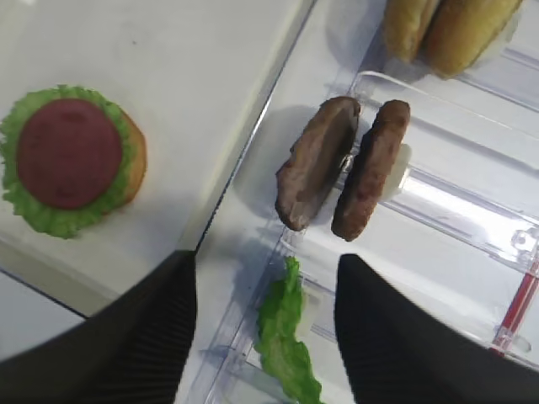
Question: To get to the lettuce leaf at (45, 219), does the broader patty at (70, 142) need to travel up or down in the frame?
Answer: down

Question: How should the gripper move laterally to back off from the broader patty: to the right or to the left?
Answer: right

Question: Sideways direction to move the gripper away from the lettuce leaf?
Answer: right

